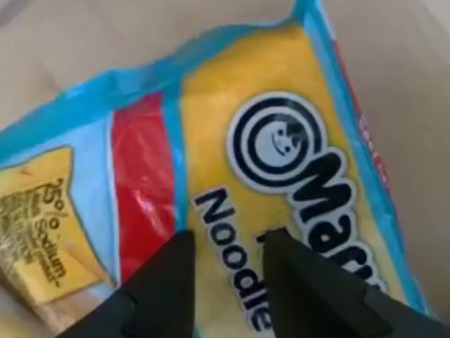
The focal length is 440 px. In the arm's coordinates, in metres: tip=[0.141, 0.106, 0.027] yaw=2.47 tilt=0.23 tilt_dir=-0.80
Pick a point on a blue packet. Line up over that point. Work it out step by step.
Blue packet: at (290, 186)
Where the gripper would land: (235, 247)
Gap right in the image ~ 0.012 m
Gap up in the image ~ 0.017 m
Image right, in the arm's axes = (cos(yaw), sin(yaw)) = (cos(2.47), sin(2.47)) = (-0.783, 0.622)
Image up, in the arm's axes = (-sin(yaw), cos(yaw)) = (-0.622, -0.783)
Move = gap right * image right + gap up * image up = 0.012 * (-0.783, 0.622) + 0.017 * (-0.622, -0.783) = (-0.020, -0.006) m
Target = tip + move = (0.141, 0.106) + (-0.020, -0.006) = (0.121, 0.100) m
Length of the move = sqrt((-0.020)**2 + (-0.006)**2) = 0.021 m
Lined up before moving (within 0.02 m)? 0.021 >= 0.02, so no
